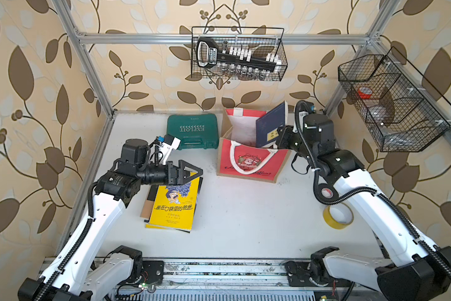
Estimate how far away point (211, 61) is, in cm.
89.6
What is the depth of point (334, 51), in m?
0.987
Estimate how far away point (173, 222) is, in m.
0.750
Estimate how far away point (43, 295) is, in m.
0.368
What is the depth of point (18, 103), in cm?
68.0
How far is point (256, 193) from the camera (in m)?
0.954
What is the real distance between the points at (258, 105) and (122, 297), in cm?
99.3
